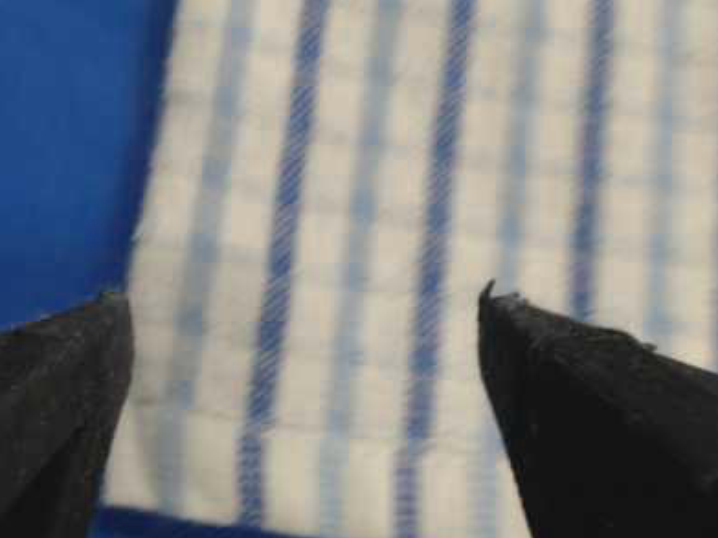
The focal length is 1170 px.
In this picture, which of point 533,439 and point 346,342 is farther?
point 346,342

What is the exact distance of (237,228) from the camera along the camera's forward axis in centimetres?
21.1

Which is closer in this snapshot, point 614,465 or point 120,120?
point 614,465

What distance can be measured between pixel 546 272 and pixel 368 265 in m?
0.034

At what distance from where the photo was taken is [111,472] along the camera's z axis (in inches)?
7.82

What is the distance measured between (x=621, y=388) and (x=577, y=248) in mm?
111

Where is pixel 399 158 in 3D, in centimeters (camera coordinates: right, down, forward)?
(0.7, -2.1, 22.0)

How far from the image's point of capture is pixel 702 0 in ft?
0.768

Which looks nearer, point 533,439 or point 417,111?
point 533,439

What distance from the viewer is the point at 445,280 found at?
21.7cm

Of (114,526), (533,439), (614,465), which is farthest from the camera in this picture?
(114,526)

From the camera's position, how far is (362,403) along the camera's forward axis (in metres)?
0.209

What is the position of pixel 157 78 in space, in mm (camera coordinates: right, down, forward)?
(-37, -35, 215)

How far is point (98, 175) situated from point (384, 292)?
56mm

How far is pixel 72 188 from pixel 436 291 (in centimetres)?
6.9

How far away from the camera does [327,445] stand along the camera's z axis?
0.677 feet

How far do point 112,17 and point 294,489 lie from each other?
9.3cm

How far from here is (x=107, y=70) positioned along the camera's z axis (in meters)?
0.214

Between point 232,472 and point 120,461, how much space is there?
0.019 metres

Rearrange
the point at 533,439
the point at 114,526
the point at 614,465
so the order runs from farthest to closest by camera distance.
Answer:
1. the point at 114,526
2. the point at 533,439
3. the point at 614,465

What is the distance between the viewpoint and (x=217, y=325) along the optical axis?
0.206 metres

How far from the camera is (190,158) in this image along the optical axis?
21.1 cm

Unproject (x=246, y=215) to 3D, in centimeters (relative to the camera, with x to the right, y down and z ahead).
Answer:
(-2.0, -1.0, 21.2)
